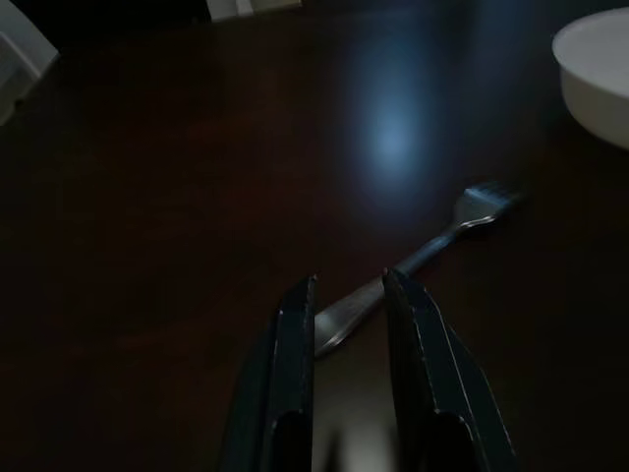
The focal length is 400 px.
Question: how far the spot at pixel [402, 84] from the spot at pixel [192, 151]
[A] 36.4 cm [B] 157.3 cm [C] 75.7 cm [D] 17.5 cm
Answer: [D]

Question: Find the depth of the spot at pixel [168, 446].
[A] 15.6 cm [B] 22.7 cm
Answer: [A]

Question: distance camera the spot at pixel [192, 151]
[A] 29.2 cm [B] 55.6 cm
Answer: [A]

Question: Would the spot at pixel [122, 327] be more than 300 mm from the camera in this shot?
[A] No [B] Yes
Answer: [A]

